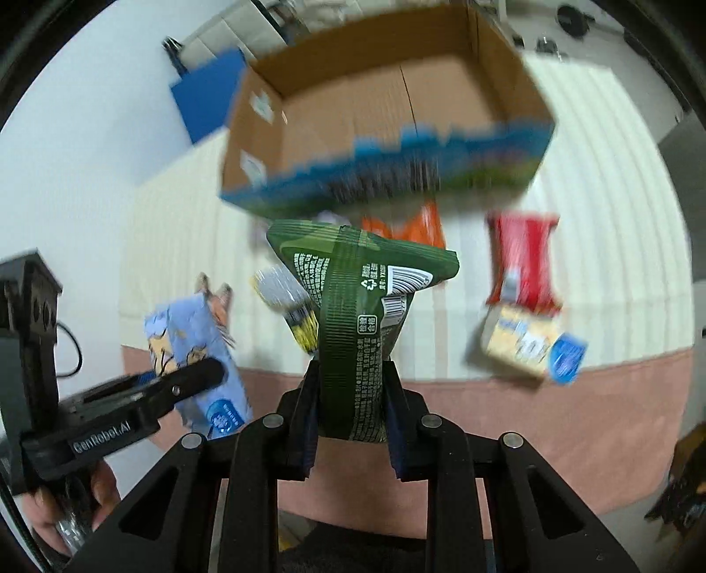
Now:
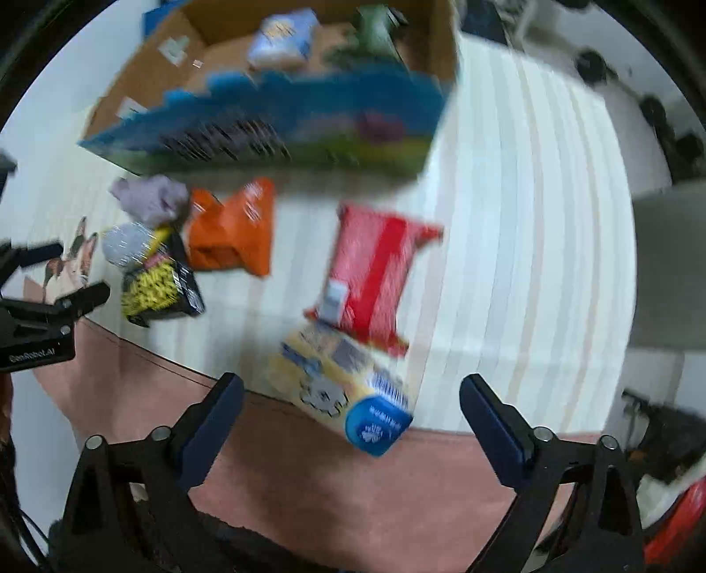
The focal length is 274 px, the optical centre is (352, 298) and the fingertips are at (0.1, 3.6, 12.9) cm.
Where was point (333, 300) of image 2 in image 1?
[511, 285]
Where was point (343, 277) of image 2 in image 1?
[513, 266]
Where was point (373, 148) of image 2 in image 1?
[503, 173]
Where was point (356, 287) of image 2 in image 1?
[525, 272]
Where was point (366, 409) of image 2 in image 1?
[560, 346]
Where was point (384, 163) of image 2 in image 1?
[508, 180]
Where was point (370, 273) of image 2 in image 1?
[530, 259]
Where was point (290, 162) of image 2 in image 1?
[437, 191]
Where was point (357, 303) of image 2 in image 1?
[529, 281]
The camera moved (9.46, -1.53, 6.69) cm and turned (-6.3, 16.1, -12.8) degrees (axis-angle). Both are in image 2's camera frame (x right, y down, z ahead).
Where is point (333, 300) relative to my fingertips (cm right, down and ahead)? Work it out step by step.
Match in image 1: (511, 285)
Lens distortion: too large to triangulate
Estimated depth ≈ 19.1 cm
Right of the camera = (x − centre x) × depth ÷ focal length = (333 − 352) × 19.1 ÷ 274 = -1.3 cm
Down from the camera = (y − centre y) × depth ÷ focal length = (300 − 298) × 19.1 ÷ 274 = 0.1 cm
From the fingertips = (right, down, depth) − fingertips = (-1.3, 0.1, 19.1) − (0.1, 3.6, 12.9) = (-1.4, -3.5, 6.2) cm
Would the fingertips close on that exact spot? no
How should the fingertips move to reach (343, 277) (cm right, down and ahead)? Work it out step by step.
Match in image 1: (513, 266)
Lens distortion: too large to triangulate
Estimated depth ≈ 18.8 cm
Right of the camera = (x − centre x) × depth ÷ focal length = (343 − 352) × 18.8 ÷ 274 = -0.6 cm
Down from the camera = (y − centre y) × depth ÷ focal length = (277 − 298) × 18.8 ÷ 274 = -1.4 cm
From the fingertips = (right, down, depth) − fingertips = (-0.6, -1.4, 18.8) − (0.1, 3.6, 12.9) = (-0.7, -5.0, 5.9) cm
Would the fingertips close on that exact spot? no
